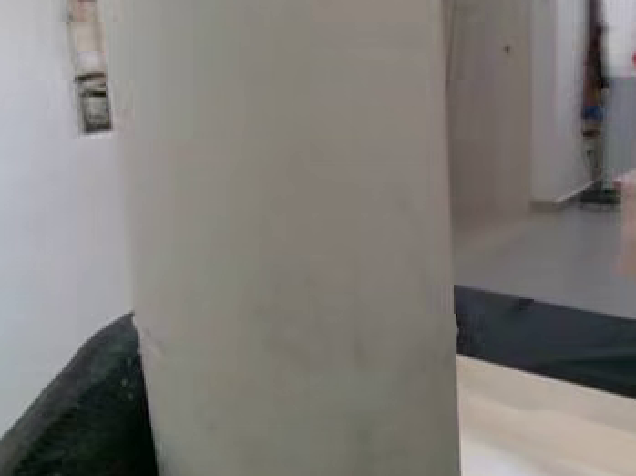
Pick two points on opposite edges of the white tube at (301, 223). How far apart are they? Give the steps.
Physical size ≈ 2.8 cm
Edge pixels: (131, 232), (448, 216)
Apparent size = √((448 - 131)² + (232 - 216)²) = 317 px
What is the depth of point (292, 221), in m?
0.06
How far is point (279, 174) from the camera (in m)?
0.06
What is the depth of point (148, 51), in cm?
6.1
